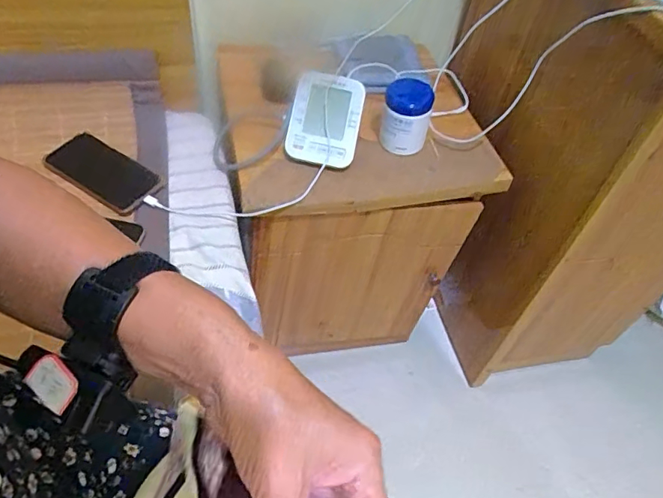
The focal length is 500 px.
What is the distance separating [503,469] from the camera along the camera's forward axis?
1.004 metres

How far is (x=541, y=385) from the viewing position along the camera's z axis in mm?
1092

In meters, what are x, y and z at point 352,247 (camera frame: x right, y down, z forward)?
(0.034, -0.002, 0.804)

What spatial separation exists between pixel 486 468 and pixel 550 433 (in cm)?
15.2

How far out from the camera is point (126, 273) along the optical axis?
28.5 centimetres

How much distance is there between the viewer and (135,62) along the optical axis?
72.4cm

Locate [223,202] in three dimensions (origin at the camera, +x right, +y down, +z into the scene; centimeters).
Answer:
(-14.8, -6.3, 68.2)

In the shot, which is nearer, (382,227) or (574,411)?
(382,227)

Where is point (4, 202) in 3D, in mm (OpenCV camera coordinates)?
(-195, -27, 297)

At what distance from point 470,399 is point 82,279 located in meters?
0.949

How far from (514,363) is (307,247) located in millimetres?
568

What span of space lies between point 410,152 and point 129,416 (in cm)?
54.2

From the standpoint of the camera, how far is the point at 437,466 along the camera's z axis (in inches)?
40.33

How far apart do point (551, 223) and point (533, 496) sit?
55.0 centimetres

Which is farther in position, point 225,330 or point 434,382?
point 434,382

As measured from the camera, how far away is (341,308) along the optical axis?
0.931m

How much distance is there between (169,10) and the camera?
682 millimetres

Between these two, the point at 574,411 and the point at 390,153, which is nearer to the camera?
the point at 390,153

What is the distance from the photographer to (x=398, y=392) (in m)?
1.073

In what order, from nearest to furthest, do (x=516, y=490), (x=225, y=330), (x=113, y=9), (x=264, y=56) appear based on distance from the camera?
1. (x=225, y=330)
2. (x=113, y=9)
3. (x=264, y=56)
4. (x=516, y=490)

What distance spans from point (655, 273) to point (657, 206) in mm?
199

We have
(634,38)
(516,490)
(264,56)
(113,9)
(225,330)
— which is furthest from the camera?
(516,490)

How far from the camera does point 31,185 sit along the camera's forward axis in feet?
1.036
